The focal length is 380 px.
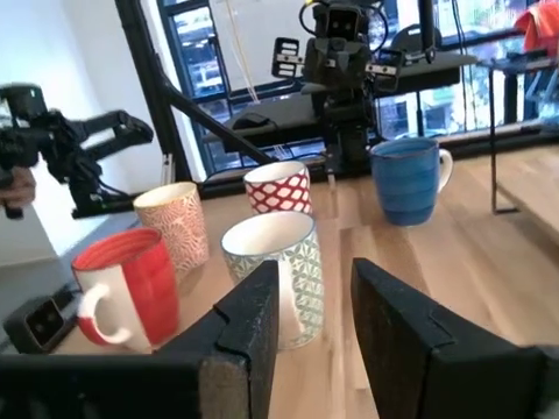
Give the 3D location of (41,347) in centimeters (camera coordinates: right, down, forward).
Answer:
(-25.2, 14.6, 39.7)

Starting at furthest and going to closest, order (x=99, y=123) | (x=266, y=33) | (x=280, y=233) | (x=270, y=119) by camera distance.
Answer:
(x=266, y=33) > (x=270, y=119) > (x=99, y=123) > (x=280, y=233)

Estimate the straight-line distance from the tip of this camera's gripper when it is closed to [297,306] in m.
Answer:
0.218

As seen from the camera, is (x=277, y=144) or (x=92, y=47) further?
(x=92, y=47)

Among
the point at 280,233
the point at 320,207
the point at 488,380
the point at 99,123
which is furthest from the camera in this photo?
the point at 99,123

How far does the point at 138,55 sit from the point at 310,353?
631 mm

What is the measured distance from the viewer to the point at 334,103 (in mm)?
683

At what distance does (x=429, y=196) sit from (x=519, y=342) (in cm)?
22.5

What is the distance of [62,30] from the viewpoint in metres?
2.948

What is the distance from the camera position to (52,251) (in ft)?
9.978

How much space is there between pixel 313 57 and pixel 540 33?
306.4 centimetres

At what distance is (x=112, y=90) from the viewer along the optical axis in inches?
124.50

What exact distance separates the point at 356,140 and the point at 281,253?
47.8cm

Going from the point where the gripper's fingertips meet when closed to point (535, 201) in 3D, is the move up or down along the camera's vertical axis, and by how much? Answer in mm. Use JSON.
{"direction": "up", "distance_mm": 27}

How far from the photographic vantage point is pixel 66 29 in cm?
300.6

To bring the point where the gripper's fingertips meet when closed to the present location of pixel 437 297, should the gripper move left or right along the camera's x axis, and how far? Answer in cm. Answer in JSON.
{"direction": "right", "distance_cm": 14.2}

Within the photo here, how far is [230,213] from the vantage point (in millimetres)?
699

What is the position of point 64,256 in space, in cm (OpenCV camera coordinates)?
(-176.1, 38.7, 308.3)

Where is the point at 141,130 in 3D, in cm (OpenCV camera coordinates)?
(-40.7, -23.2, 111.5)

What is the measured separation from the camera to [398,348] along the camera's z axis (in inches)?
2.82

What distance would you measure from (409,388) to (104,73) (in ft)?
11.759

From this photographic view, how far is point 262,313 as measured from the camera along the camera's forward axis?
71 mm

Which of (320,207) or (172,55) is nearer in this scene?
(320,207)

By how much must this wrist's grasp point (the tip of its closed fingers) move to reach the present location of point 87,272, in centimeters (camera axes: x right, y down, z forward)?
(-18.0, 3.8, 22.4)

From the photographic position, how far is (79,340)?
0.422 metres

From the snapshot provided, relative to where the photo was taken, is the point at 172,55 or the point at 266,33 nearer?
the point at 266,33

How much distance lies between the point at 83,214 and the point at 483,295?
816 mm
